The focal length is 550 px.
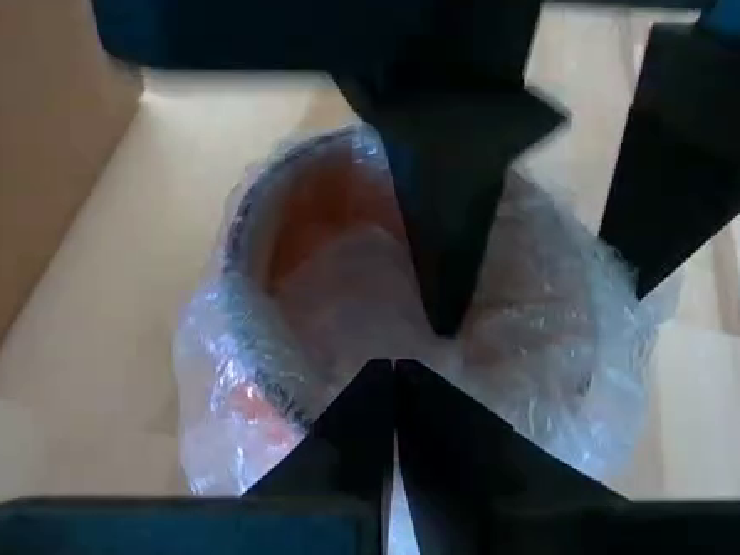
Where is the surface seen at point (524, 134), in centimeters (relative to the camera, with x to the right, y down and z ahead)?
(3.1, -2.9, 11.2)

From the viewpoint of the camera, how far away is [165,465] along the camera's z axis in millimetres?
209

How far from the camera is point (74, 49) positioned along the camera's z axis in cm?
23.3

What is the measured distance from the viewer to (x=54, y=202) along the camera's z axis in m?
0.241

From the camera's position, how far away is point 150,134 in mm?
295

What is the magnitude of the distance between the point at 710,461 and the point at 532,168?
0.577 feet

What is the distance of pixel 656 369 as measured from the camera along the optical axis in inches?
10.54

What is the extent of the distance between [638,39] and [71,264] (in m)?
0.417

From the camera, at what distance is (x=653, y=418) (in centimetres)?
25.4

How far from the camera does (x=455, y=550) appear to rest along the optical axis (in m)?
0.068

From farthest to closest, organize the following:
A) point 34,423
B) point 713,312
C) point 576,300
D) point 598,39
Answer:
point 598,39 > point 713,312 > point 34,423 > point 576,300

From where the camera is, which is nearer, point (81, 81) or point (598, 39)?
point (81, 81)

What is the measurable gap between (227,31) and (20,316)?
205 mm

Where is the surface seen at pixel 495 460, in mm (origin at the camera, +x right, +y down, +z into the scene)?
(15, 22, 66)

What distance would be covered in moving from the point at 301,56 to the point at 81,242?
207mm

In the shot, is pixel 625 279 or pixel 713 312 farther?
pixel 713 312

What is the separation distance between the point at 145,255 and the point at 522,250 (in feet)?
0.601

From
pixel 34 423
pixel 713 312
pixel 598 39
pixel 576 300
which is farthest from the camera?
pixel 598 39

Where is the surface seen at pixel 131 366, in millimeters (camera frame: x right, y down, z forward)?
(-103, 38, 227)

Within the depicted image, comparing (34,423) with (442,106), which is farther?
(34,423)

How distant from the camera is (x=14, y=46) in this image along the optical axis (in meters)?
0.198

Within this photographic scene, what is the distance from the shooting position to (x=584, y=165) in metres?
0.336

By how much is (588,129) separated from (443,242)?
0.268 meters
